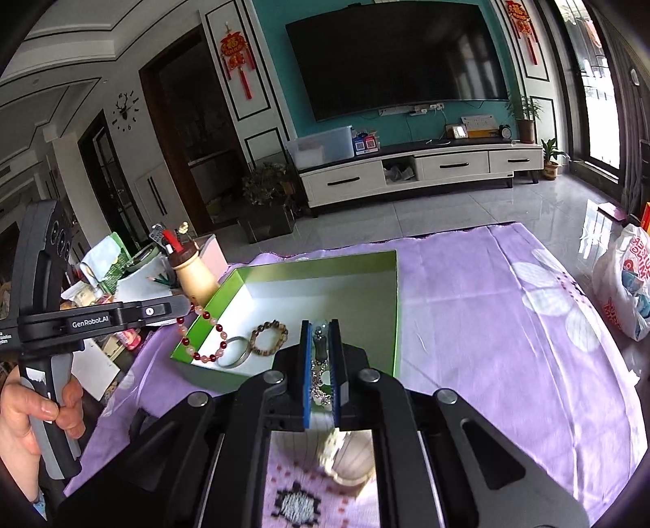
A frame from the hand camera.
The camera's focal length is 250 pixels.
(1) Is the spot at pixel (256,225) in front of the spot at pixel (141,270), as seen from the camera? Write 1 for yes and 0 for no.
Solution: 0
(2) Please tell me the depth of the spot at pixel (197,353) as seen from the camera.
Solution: Approx. 0.31 m
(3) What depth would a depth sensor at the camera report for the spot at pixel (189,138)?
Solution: Approx. 3.22 m
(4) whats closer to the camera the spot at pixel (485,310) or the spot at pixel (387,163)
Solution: The spot at pixel (485,310)
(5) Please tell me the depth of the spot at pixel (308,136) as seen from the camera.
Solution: Approx. 1.59 m
